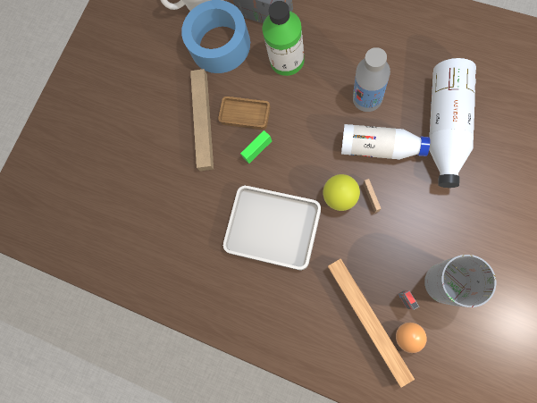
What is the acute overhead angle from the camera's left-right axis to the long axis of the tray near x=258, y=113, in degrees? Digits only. 10
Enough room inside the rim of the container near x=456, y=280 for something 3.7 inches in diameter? Nope
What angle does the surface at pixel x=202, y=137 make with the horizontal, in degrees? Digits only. 0
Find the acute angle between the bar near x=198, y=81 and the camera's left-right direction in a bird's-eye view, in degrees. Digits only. 85
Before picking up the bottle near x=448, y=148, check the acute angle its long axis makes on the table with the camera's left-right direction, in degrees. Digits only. 83
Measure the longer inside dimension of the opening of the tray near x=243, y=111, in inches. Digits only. 3.0
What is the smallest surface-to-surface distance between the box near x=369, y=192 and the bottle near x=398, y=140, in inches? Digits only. 1.4
